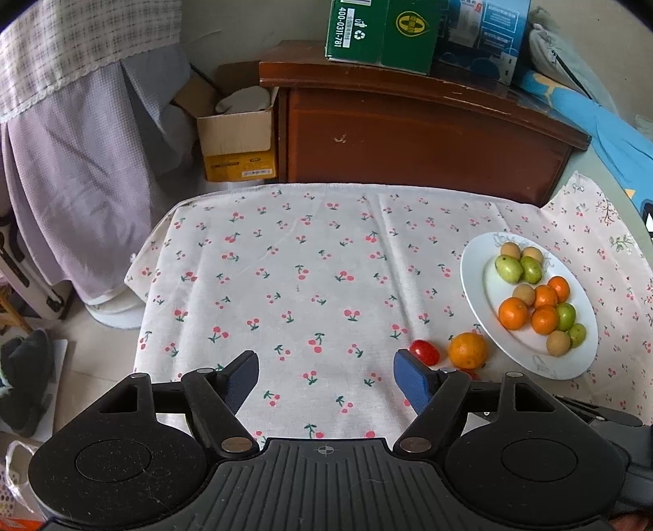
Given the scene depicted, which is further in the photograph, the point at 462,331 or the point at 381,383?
the point at 462,331

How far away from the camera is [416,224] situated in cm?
35.8

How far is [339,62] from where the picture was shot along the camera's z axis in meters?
0.265

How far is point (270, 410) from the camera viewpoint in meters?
0.208

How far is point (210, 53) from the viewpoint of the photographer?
532 mm

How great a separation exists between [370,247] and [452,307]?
0.108 metres

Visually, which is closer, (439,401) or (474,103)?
(439,401)

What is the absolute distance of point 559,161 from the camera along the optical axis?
0.361 metres

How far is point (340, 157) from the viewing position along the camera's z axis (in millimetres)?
364

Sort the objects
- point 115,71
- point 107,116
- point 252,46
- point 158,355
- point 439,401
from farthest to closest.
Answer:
point 252,46 > point 107,116 > point 115,71 > point 158,355 > point 439,401

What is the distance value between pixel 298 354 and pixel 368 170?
0.261 meters

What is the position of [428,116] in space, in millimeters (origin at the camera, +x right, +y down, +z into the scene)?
(124, -203, 319)

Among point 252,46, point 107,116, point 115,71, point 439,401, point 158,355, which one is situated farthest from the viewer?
point 252,46

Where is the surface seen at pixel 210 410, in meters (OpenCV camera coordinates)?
(-0.032, 0.035, 0.074)

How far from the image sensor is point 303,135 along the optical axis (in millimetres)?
337

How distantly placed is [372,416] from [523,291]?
203 millimetres

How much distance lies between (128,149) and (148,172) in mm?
53

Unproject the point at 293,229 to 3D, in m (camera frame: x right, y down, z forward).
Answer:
(-0.038, -0.059, 0.336)

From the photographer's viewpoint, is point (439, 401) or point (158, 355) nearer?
point (439, 401)

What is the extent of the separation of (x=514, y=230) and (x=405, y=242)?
0.191m

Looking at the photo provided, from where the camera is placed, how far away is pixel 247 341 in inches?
9.56

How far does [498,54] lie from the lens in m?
0.385
